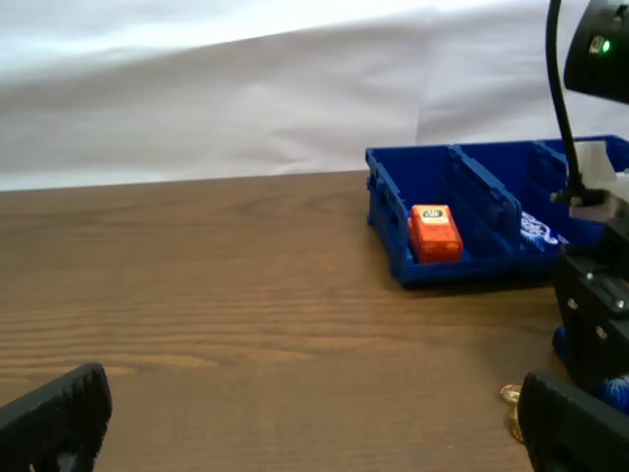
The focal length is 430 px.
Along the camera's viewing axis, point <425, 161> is 486mm out.
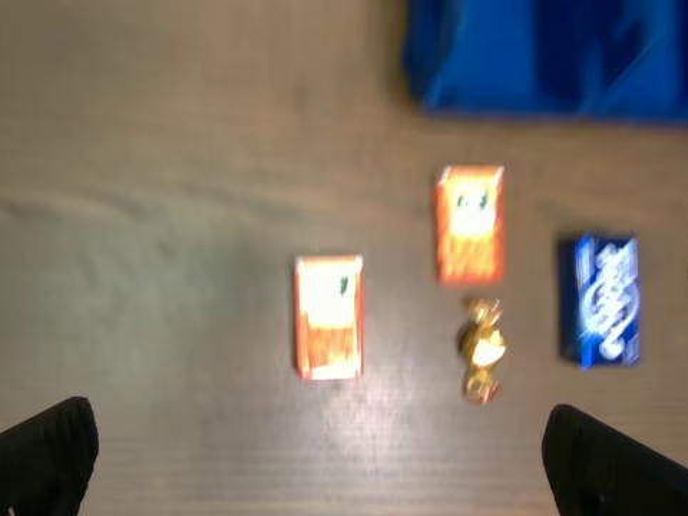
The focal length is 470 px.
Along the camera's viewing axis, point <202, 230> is 262mm out.
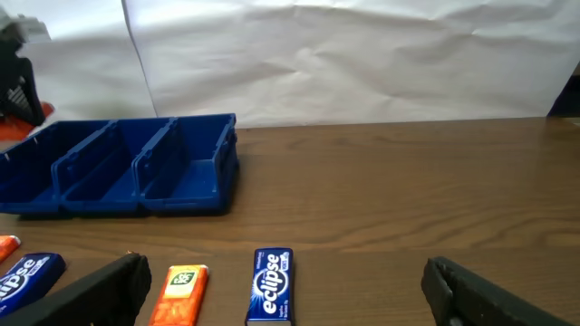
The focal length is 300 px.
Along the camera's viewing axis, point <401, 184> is 425mm out.
